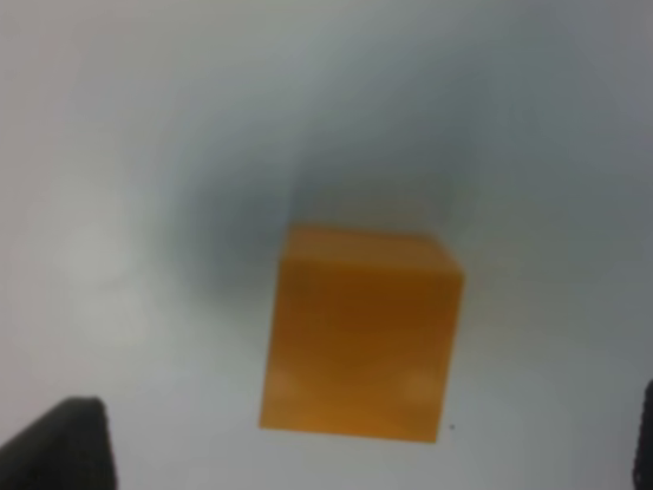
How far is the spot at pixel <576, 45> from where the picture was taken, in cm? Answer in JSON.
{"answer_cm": 18.0}
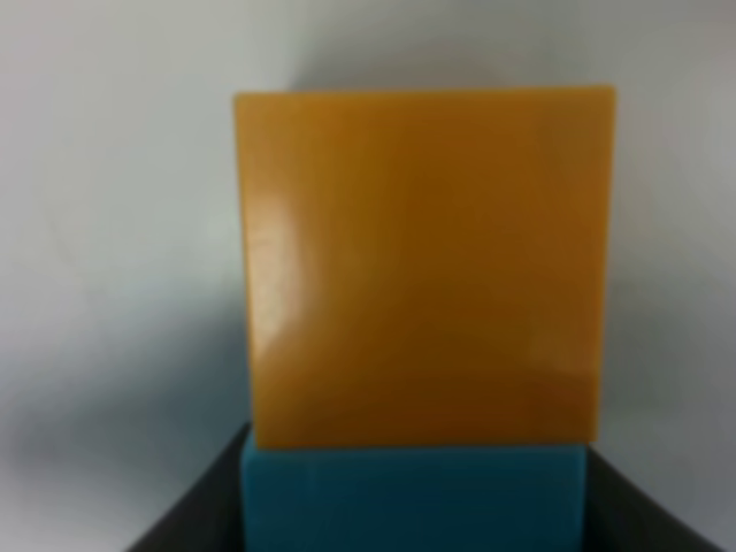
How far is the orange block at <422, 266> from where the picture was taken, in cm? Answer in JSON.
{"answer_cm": 9.4}
